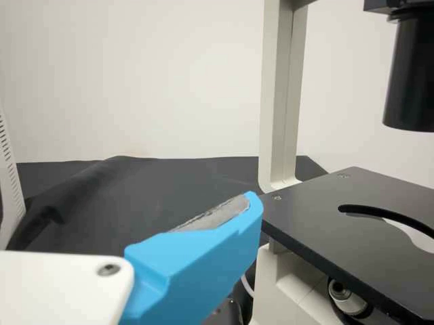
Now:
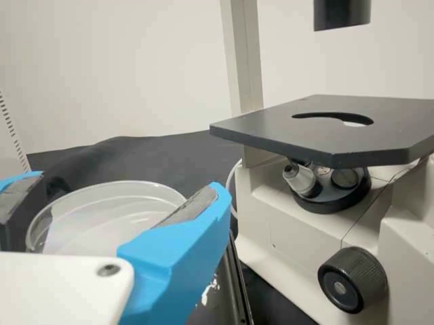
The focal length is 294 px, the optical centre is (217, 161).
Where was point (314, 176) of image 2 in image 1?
hidden
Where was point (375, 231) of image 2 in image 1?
out of view
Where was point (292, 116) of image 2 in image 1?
[339, 208]
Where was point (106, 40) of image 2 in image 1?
[119, 57]
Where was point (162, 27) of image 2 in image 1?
[177, 51]
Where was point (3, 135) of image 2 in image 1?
out of view
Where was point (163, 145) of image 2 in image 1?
[166, 173]
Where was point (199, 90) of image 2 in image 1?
[208, 117]
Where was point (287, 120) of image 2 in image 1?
[335, 217]
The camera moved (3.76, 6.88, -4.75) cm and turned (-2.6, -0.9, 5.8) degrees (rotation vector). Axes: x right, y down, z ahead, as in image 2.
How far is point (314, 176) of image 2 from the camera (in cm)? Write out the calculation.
Same point in image 1: hidden, so can't triangulate
Depth by eye ≈ 28.5 cm
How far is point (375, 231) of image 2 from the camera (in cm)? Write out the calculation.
Same point in image 1: out of view, so can't triangulate
Depth by eye ≈ 25.6 cm
